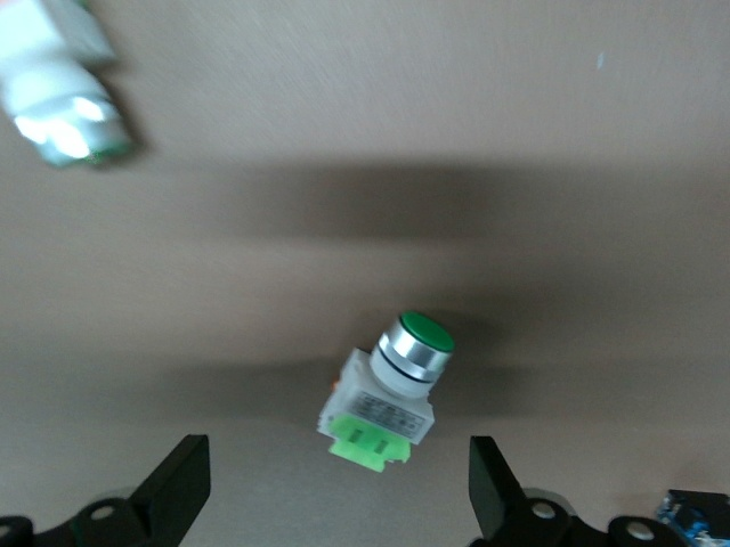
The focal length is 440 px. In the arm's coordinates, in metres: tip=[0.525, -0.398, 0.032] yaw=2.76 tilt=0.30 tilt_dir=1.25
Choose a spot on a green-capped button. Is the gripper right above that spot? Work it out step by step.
Green-capped button: pixel (388, 385)
Spot straight below the gripper: (342, 415)
Gap right in the image ≈ 0.019 m
Gap up in the image ≈ 0.011 m
Image right, in the arm's axes = (cos(yaw), sin(yaw)) = (cos(2.76), sin(2.76)) = (-0.928, 0.372)
Image up, in the arm's axes = (-sin(yaw), cos(yaw)) = (-0.372, -0.928)
Move = gap right × image right + gap up × image up = 0.019 × (-0.928, 0.372) + 0.011 × (-0.372, -0.928) = (-0.022, -0.003) m
Target = tip + move = (0.525, -0.398) + (-0.022, -0.003) = (0.503, -0.401) m
Distance to move = √((-0.022)² + (-0.003)²) = 0.022 m
Lined up (within 0.02 m)? 0.022 ≥ 0.02, so no
